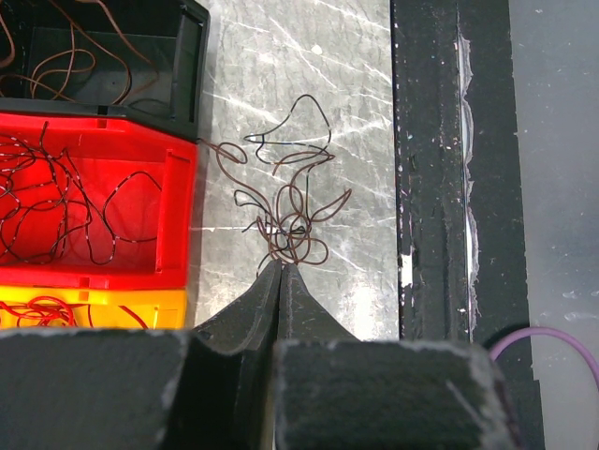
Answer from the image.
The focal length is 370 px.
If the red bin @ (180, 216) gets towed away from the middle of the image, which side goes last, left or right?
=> right
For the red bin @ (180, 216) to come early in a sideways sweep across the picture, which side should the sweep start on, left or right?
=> left
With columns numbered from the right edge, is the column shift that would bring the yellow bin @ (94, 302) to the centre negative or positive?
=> negative
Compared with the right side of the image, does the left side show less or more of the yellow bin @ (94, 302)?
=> more
